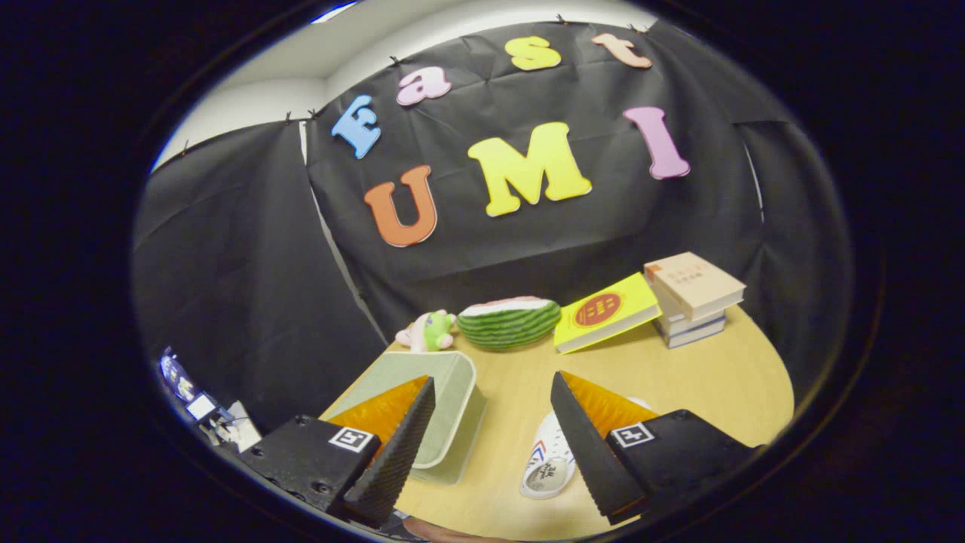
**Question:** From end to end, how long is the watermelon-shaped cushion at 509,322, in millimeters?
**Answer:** 275 millimeters, roughly.

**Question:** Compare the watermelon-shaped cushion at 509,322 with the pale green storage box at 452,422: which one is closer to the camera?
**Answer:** The pale green storage box.

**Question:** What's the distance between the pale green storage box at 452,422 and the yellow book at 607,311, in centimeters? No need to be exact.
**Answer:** Just about 45 centimeters.

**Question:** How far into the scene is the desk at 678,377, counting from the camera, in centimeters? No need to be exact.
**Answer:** Maybe 34 centimeters.

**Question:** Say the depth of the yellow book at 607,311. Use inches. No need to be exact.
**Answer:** Roughly 22 inches.

